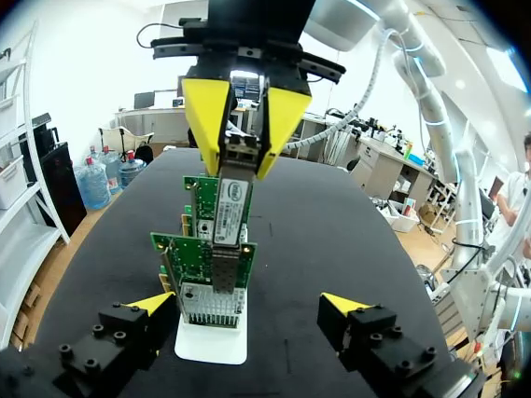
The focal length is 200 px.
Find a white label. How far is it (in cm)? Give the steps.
Location: (234, 189)
Edges: (216, 210), (241, 213)
Size in pixels = sqrt((241 - 216)**2 + (213 - 210)**2) = 25 px
Actual size ~ 1.2 cm
Depth = focal length * actual size / size in pixels = 200 * 1.2 / 25 = 9.6 cm
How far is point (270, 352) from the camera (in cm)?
19.1
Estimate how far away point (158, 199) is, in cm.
39.6
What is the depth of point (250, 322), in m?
0.22
